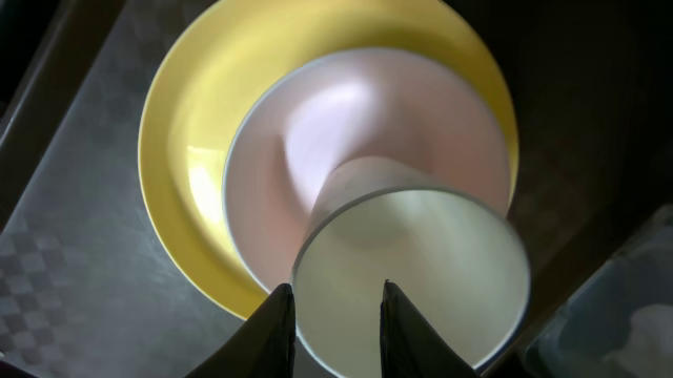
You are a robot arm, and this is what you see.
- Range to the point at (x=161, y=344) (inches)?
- 8.4 inches.
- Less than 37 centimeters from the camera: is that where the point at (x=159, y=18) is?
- Yes.
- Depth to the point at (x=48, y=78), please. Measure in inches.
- 6.4 inches.
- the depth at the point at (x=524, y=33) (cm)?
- 17.2 centimeters.
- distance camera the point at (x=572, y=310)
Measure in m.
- 0.215 meters.
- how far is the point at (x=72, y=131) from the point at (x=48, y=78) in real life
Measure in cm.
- 2.7 centimeters.
